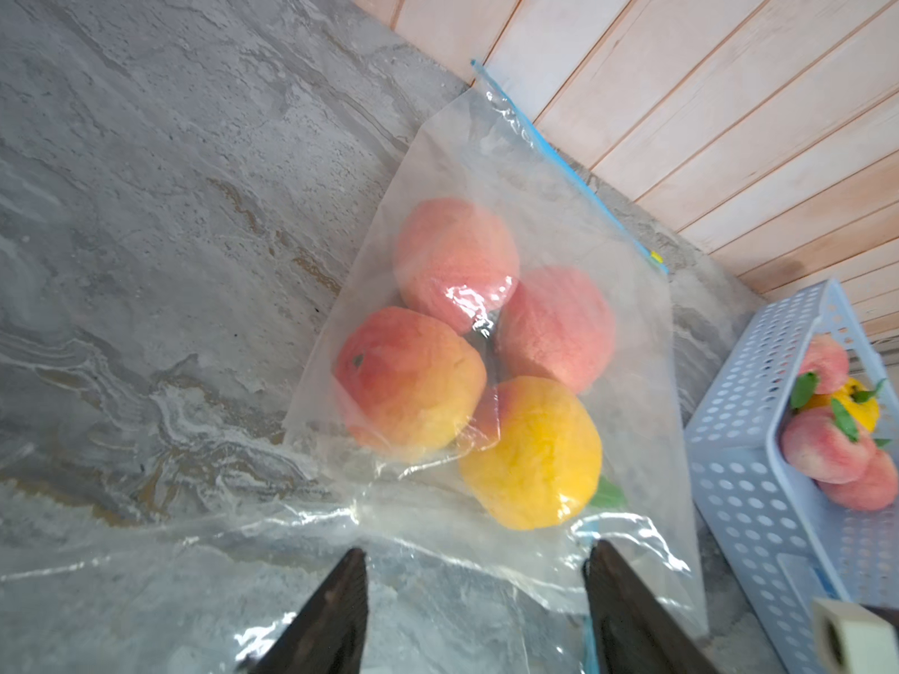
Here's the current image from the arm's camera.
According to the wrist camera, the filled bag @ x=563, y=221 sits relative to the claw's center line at 2.7 cm up.
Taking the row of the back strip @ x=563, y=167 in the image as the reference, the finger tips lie below it.
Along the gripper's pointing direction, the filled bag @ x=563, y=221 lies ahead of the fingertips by 28.3 cm.
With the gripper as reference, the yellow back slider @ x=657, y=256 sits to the right.
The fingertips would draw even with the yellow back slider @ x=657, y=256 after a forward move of 33.6 cm.
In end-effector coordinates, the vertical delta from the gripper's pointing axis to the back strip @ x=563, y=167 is 6.7 cm up.
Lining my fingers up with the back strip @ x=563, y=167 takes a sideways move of 7.8 cm right.
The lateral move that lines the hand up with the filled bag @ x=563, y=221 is 7.5 cm right.
